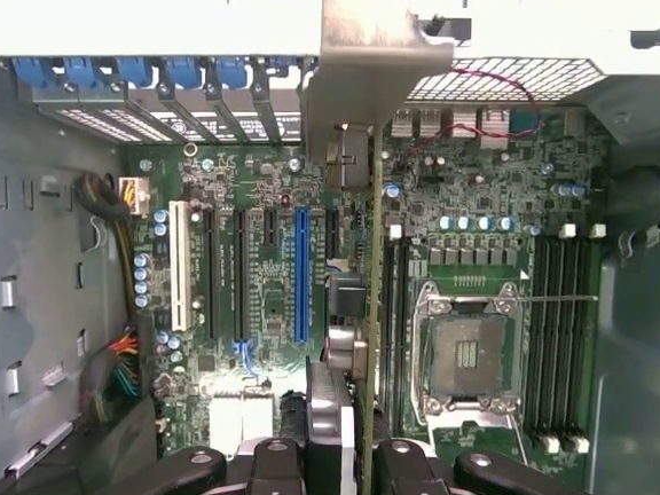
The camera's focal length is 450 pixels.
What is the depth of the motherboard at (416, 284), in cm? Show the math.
Actual size: about 31.4 cm
Edges: (134, 264), (592, 298)
Apparent size = sqrt((592 - 134)^2 + (298 - 264)^2) = 459 px
Distance = focal length * actual size / apparent size = 450 * 31.4 / 459 = 30.8 cm
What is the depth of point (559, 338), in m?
0.311
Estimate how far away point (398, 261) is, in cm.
30.7
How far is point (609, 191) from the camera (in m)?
0.298
